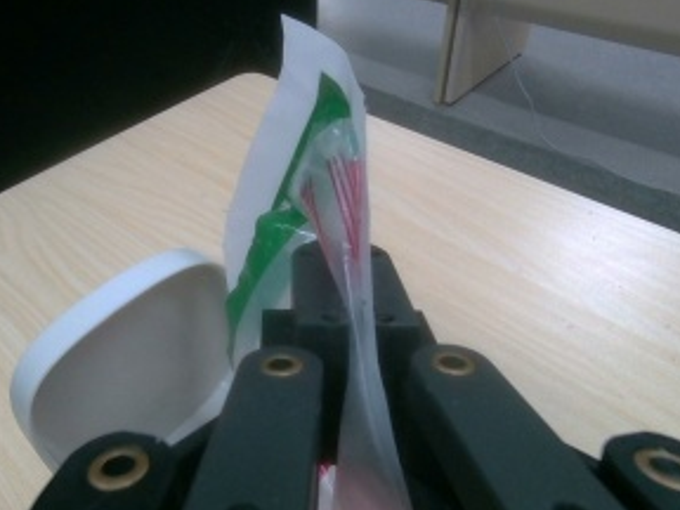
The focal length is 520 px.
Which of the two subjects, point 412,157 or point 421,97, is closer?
point 412,157

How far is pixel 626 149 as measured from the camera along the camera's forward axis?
1730 millimetres

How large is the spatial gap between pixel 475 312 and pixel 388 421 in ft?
0.977

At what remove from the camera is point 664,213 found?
1.509m

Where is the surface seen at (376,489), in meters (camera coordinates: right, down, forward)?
(0.005, 0.035, 0.077)

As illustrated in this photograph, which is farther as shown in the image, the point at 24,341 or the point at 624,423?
the point at 24,341

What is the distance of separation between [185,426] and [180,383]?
2.4 cm

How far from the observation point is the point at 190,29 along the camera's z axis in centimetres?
76.9

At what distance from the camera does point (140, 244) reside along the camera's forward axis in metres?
0.407

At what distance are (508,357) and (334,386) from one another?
27.9cm

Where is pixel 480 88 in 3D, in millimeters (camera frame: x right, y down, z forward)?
(536, -643, 2028)

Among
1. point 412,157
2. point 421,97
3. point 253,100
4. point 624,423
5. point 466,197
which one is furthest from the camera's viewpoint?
point 421,97

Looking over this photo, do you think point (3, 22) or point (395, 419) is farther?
point (3, 22)

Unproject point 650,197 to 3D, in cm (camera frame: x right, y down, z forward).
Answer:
(88.7, -16.8, 156.4)

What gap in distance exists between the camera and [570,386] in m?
0.325

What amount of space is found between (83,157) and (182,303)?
0.424 meters

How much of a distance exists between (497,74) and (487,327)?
6.515ft

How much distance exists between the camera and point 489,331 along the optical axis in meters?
0.351

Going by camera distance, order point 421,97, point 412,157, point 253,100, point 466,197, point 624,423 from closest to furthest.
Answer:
point 624,423 < point 466,197 < point 412,157 < point 253,100 < point 421,97

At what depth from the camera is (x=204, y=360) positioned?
176 mm

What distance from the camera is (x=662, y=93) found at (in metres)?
1.993

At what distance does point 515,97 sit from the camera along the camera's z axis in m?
1.975

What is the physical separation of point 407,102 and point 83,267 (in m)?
1.741
